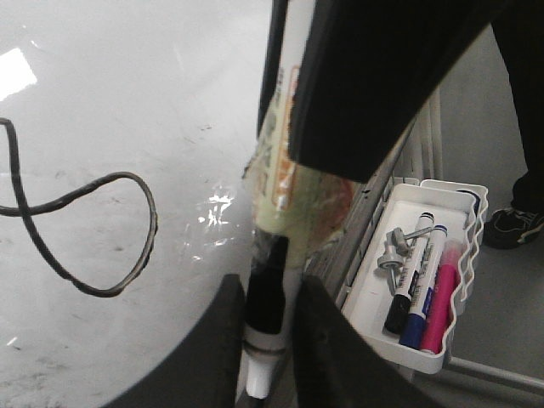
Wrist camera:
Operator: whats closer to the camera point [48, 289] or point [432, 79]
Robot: Point [432, 79], it seems.
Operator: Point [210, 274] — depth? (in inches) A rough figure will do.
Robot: Maybe 8 in.
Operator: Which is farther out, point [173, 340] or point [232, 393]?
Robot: I'd go with point [173, 340].
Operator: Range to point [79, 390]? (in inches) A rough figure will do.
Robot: Approximately 6 in.
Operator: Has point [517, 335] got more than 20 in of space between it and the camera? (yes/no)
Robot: yes
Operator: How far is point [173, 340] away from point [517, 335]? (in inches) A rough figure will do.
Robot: Somewhere around 46 in.
